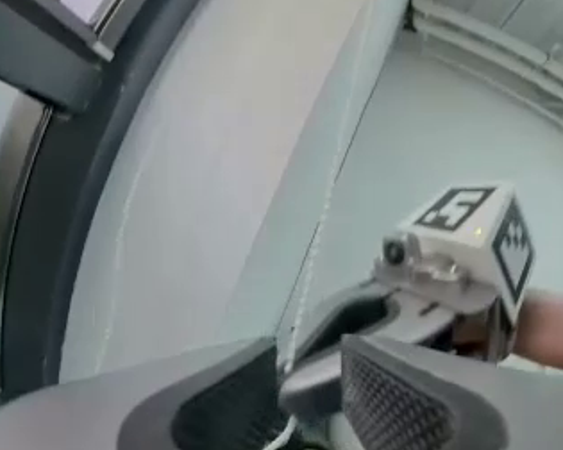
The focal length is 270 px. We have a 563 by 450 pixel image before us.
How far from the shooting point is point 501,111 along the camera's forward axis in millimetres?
1550

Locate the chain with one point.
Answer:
(335, 166)

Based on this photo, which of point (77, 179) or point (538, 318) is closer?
point (538, 318)

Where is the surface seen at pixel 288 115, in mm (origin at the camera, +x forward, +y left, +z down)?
(288, -6, -123)

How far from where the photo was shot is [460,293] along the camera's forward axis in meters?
0.132

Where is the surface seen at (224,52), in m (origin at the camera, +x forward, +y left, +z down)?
(0.307, 0.078, -0.219)

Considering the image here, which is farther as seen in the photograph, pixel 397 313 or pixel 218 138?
pixel 218 138

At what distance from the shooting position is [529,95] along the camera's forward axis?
1448 millimetres

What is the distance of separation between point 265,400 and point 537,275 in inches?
92.95

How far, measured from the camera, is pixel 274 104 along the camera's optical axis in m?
0.291

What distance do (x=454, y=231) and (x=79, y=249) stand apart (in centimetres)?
43.3

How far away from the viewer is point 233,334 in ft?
1.156

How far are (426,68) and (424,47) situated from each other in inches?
6.62

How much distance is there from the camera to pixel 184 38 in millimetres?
321

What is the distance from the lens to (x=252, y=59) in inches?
11.75

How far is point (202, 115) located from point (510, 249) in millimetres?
332

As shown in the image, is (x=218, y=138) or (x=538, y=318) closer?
(x=538, y=318)

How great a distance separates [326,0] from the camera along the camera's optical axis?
0.279 metres
